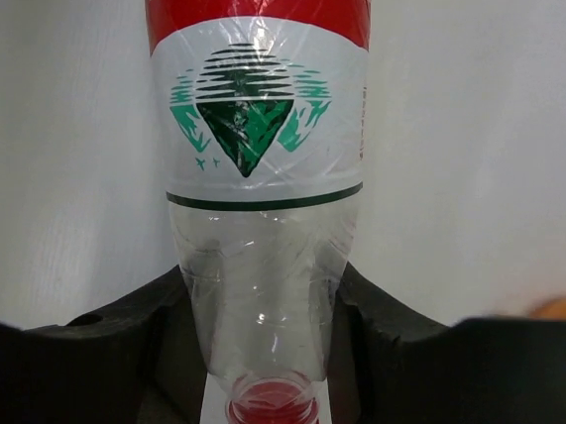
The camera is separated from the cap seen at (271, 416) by 0.117 m.
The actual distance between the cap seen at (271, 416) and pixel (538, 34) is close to 0.250 m.
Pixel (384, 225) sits 0.227 m from the camera.
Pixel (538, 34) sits 0.223 m from the camera.
